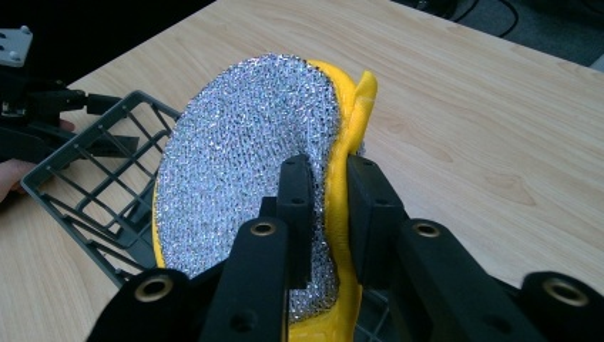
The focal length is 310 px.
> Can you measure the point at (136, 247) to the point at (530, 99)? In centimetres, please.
Approximately 37.2 centimetres.
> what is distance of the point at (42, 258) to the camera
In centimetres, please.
Approximately 27.2 centimetres.
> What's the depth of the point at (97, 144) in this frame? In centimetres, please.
Approximately 29.3 centimetres.
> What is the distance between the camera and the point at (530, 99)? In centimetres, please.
Approximately 28.6 centimetres.
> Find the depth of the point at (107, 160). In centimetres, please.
Approximately 33.2 centimetres.
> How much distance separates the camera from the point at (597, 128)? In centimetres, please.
Approximately 25.8 centimetres.
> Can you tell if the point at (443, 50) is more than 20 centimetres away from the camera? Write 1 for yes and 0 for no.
1
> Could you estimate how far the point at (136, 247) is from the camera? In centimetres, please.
Approximately 24.6 centimetres.
